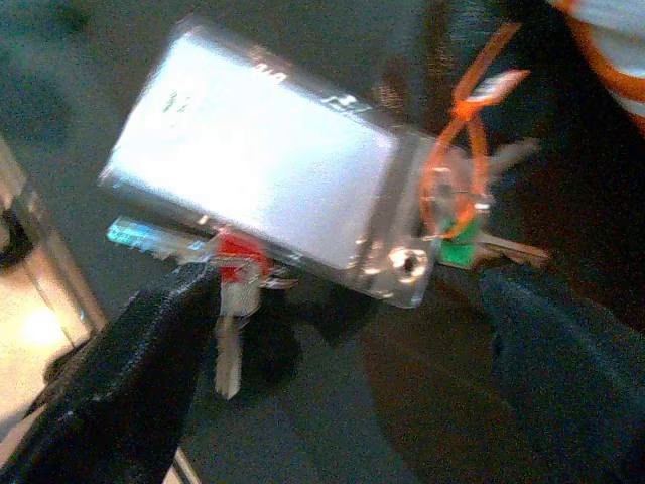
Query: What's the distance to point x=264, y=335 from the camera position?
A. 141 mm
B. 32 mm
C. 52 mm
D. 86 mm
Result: A
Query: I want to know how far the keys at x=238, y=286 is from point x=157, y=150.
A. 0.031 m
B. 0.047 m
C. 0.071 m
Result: B
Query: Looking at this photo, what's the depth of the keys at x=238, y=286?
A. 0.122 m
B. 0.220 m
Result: A
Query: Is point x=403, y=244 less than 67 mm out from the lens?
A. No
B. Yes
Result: A
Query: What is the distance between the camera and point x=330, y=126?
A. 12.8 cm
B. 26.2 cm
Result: A
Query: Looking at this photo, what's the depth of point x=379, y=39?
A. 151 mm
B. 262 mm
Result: A
